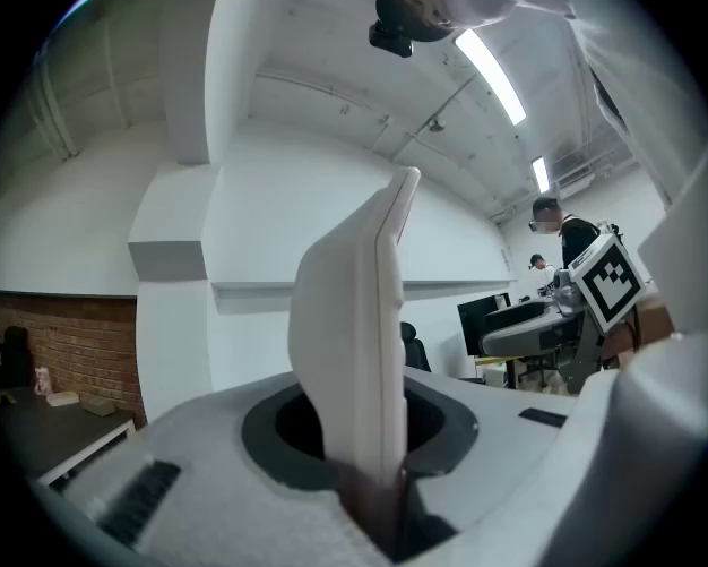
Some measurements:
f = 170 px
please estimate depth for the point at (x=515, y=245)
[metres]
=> 3.46 metres.
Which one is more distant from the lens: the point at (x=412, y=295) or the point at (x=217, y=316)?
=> The point at (x=412, y=295).
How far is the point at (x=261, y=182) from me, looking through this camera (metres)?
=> 1.01 metres.
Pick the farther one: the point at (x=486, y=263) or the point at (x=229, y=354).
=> The point at (x=486, y=263).
